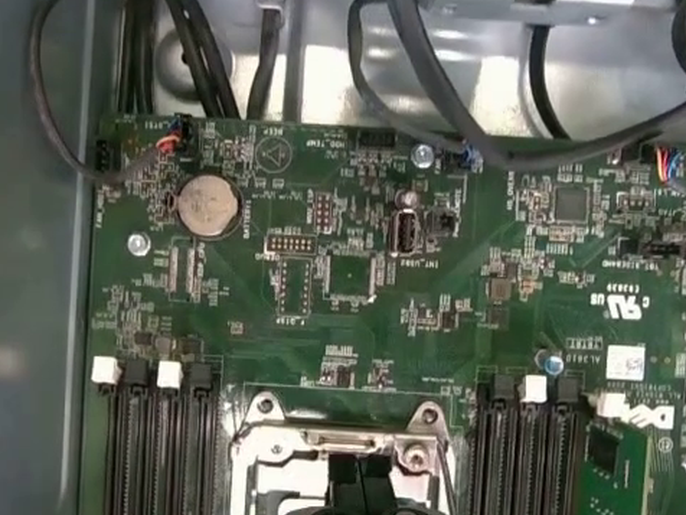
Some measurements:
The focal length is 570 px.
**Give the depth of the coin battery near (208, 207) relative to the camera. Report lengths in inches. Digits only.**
7.4

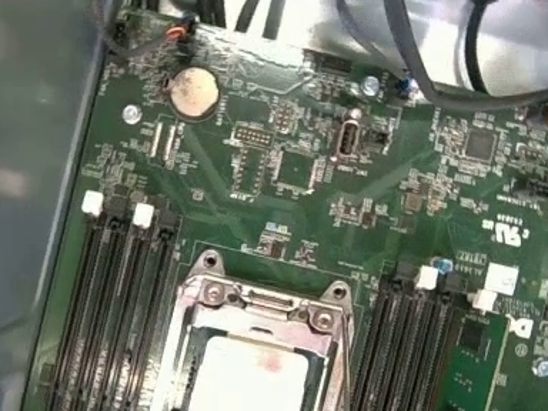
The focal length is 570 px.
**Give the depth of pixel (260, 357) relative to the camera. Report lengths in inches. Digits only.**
8.9

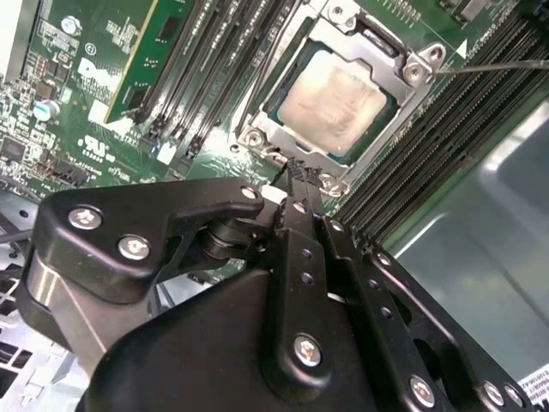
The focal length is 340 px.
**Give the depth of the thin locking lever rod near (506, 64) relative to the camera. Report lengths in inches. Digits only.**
4.9

